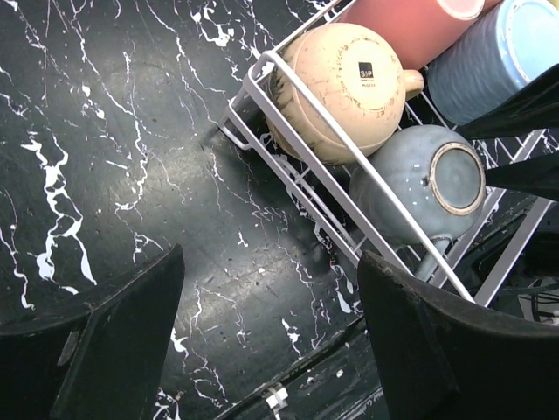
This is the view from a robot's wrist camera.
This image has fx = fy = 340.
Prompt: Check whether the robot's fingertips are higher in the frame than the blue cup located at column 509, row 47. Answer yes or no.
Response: No.

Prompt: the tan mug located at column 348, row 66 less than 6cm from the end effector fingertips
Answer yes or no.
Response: No

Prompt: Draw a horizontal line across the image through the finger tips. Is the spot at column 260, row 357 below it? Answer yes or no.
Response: Yes.

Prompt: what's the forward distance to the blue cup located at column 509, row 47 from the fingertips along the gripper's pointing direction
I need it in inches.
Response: 8.0in from the fingertips.

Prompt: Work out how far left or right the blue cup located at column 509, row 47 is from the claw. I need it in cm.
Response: Should be 19.6cm right.

